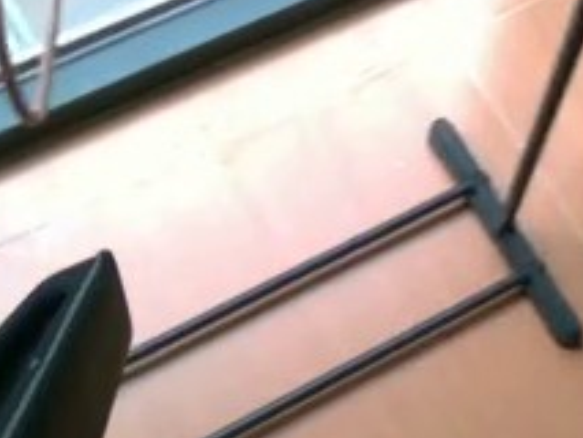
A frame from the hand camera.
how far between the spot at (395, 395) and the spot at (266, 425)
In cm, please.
Somewhere around 18.2 cm.
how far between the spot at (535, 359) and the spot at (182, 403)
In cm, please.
Somewhere around 49.7 cm.
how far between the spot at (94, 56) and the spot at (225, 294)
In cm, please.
Somewhere around 44.0 cm.
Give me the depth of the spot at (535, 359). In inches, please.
48.4 in.
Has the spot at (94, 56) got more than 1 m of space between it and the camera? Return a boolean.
true
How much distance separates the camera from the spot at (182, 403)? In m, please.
Estimated at 1.239 m.
